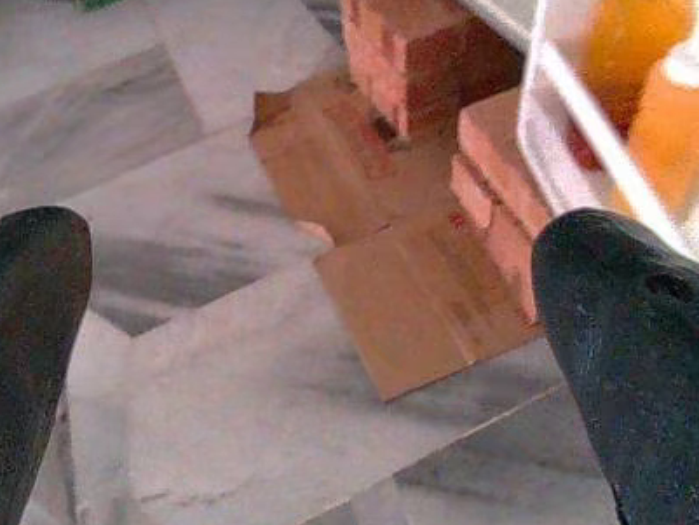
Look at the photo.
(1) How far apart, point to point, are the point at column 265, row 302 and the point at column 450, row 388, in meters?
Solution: It's about 0.26 metres.
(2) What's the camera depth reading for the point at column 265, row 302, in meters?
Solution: 0.96 metres from the camera.
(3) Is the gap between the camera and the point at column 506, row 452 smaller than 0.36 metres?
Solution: no
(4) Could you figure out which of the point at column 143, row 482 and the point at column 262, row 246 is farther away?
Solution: I'd go with the point at column 262, row 246.
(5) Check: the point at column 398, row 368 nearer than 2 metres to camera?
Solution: yes
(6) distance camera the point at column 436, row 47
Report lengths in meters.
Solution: 0.97 metres.
